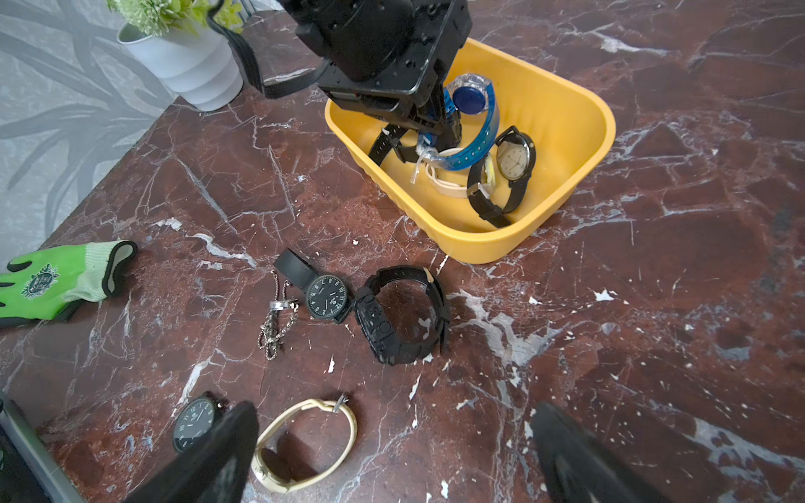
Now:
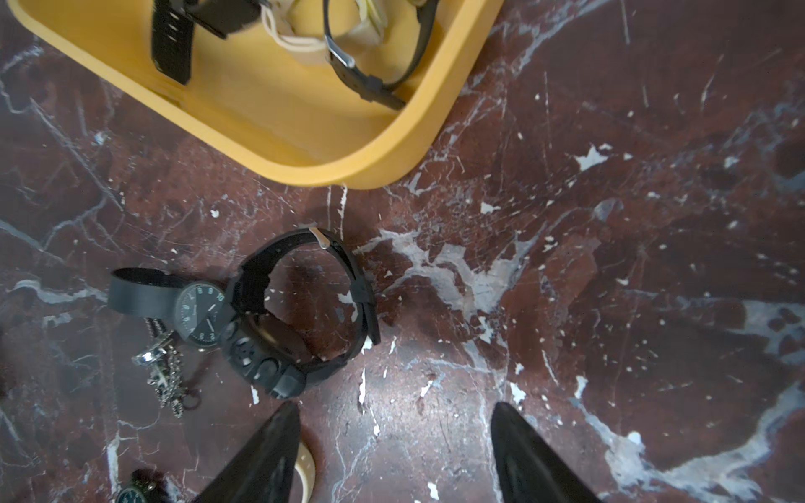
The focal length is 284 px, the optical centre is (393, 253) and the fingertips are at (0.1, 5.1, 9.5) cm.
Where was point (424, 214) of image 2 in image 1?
[492, 290]
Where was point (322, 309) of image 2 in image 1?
[404, 324]
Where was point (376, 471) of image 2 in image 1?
[403, 457]
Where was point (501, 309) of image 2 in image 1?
[529, 366]
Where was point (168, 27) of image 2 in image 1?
[378, 146]
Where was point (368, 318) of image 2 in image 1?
[446, 333]
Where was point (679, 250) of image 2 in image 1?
[654, 369]
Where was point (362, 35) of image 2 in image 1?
[488, 187]
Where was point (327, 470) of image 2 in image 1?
[364, 443]
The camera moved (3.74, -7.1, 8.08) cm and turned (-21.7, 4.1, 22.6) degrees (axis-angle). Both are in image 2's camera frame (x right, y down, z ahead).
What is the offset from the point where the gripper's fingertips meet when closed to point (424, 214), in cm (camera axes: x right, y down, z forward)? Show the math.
Same point in image 1: (492, 290)
Lens distortion: small, but non-square pixels can throw off triangulation
Depth by eye ≈ 15.3 cm
Right of the camera ≈ 1.7 cm
Down from the camera ≈ -1.9 cm
Offset = (right, down, depth) − fingertips = (1.7, -1.9, 15.3) − (0.1, 5.1, 9.5) = (1.6, -7.0, 5.8) cm
Would the fingertips close on that exact spot? no
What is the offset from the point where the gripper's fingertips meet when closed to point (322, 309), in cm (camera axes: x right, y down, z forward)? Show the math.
Same point in image 1: (404, 324)
Lens distortion: small
With the camera's turn undone = (404, 324) rotated by (21.7, -4.1, -22.6) degrees = (389, 212)
Parallax in y = 212 − 309 = -97 px
Pixels from centre = 212 − 253 = -41 px
Depth = (focal length × move down − pixels from centre × move ahead) / parallax = (284 × (-7.1) − (-41) × 8.08) / (-97) = (-2016.4 − (-331.28)) / (-97) = -1685.12 / (-97) = 17.4 cm
Right of the camera ≈ -4.4 cm
Down from the camera ≈ 3.2 cm
Offset = (right, down, depth) − fingertips = (-4.4, 3.2, 17.4) − (0.1, 5.1, 9.5) = (-4.5, -1.9, 7.9) cm
Would the fingertips close on that exact spot? no
